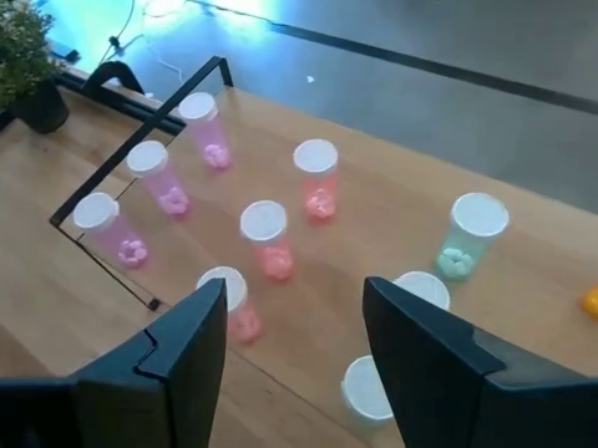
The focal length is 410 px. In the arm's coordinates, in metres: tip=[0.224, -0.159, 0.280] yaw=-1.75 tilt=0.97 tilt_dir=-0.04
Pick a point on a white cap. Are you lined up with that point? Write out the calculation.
White cap: pixel (314, 153)
Spot straight below the gripper: (333, 401)
Gap right in the picture ≈ 0.004 m
Gap up in the picture ≈ 0.129 m
Picture right, in the arm's axes = (cos(yaw), sin(yaw)) = (cos(-1.75), sin(-1.75)) = (-0.178, -0.984)
Picture up, in the arm's axes = (-sin(yaw), cos(yaw)) = (0.984, -0.178)
Move = gap right × picture right + gap up × picture up = 0.004 × (-0.178, -0.984) + 0.129 × (0.984, -0.178) = (0.126, -0.027) m
Target = tip + move = (0.224, -0.159) + (0.126, -0.027) = (0.350, -0.186) m
Length of the move = √(0.126² + (-0.027)²) = 0.129 m
Lined up (within 0.02 m)? 0.129 ≥ 0.02, so no
